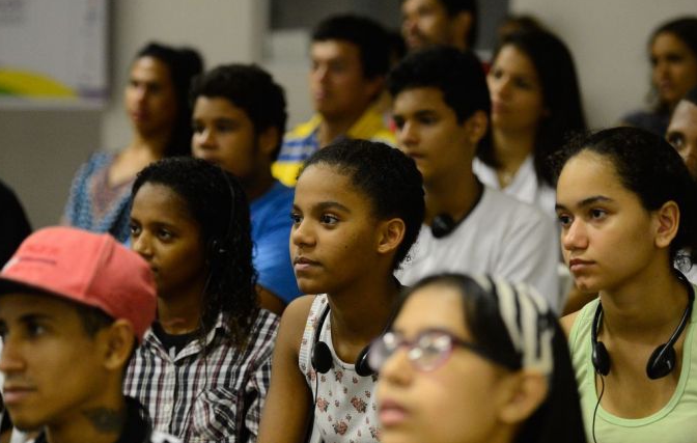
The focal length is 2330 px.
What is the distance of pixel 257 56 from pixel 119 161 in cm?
225

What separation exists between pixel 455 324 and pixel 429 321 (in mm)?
47

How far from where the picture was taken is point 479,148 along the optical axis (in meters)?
8.99

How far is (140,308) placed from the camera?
446 cm

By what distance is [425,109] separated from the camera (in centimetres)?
778

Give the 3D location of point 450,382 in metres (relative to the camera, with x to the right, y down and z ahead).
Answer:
(0.15, 0.24, 3.47)

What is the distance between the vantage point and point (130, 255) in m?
4.48

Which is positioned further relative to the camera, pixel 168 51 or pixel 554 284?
pixel 168 51

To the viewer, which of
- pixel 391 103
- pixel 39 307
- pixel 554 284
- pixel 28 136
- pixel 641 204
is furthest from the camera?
pixel 28 136

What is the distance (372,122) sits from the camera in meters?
9.40

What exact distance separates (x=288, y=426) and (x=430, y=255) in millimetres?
1779

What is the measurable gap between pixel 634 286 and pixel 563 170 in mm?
330

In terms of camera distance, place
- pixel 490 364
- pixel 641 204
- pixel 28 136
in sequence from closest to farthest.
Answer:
pixel 490 364
pixel 641 204
pixel 28 136

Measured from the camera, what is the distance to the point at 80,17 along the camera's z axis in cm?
1234

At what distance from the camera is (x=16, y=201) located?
311 inches

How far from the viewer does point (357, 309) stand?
18.4 ft

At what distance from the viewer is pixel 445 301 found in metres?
3.62

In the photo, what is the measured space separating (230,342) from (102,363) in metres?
1.63

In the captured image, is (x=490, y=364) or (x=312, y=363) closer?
(x=490, y=364)

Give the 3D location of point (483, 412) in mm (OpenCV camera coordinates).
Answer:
(204, 288, 3514)

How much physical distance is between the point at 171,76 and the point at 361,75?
0.79 m

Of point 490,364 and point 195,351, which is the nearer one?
point 490,364

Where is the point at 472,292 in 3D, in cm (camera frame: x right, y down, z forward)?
(19, 11, 360)
